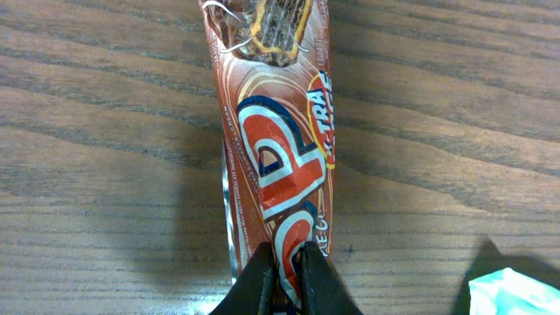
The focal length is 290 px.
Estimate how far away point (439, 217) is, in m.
0.12
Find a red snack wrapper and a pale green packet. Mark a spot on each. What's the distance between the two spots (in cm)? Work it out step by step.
Red snack wrapper: pixel (267, 34), depth ≈ 8.0 cm
Pale green packet: pixel (508, 293), depth ≈ 11.5 cm
Gap across the image ≈ 13.2 cm
Depth gap = 11.5 − 8.0 = 3.5 cm
Total distance = √(gap across the image² + depth gap²) = √(13.2² + 3.5²) = 13.7 cm
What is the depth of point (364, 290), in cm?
11.4
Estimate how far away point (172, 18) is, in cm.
10.3
